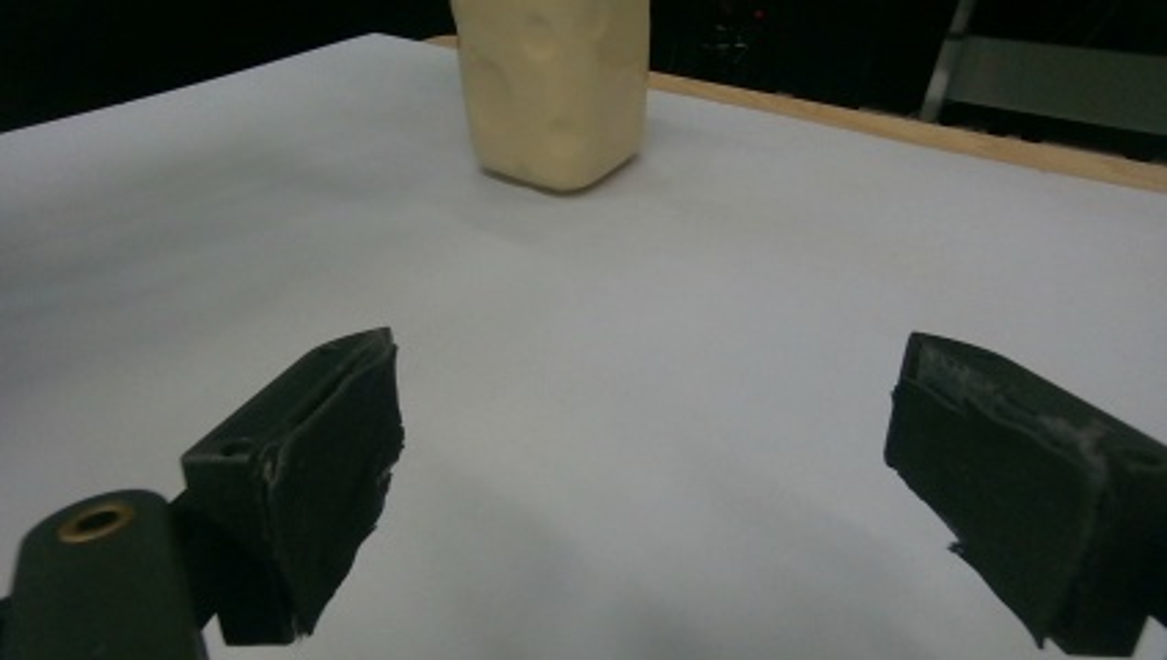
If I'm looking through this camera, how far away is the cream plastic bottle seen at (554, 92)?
about 11.3 inches
